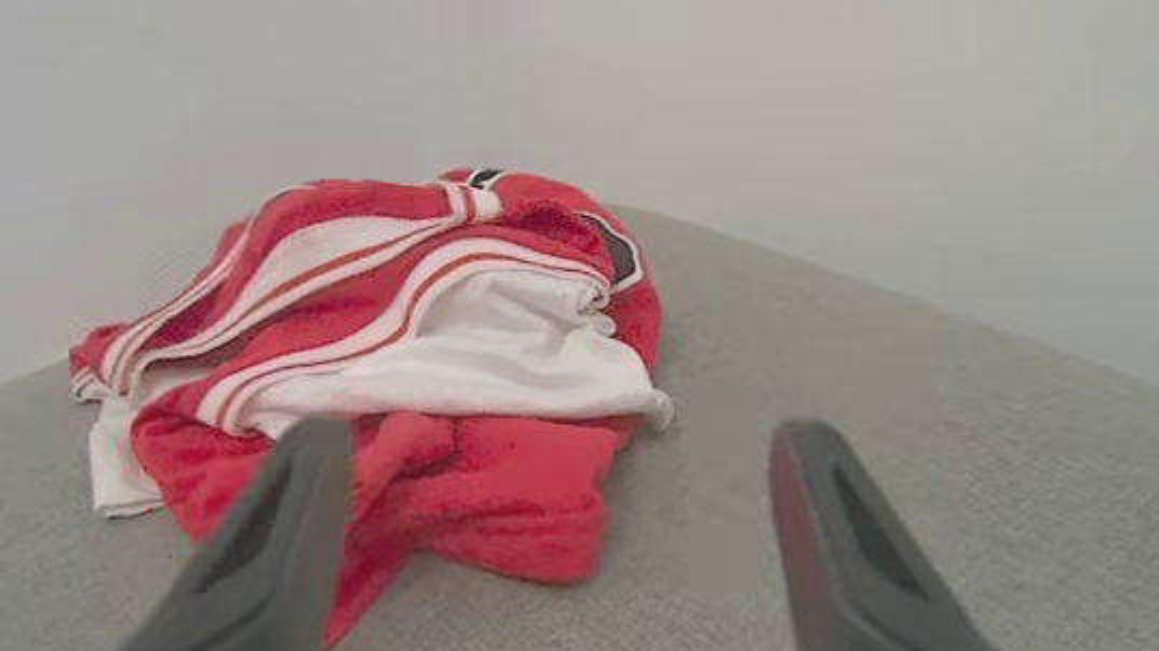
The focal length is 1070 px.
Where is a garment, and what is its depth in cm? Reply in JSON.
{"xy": [431, 311], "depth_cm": 35.3}
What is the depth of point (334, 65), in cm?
99.4
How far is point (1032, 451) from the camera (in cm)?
33.9
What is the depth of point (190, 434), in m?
0.361
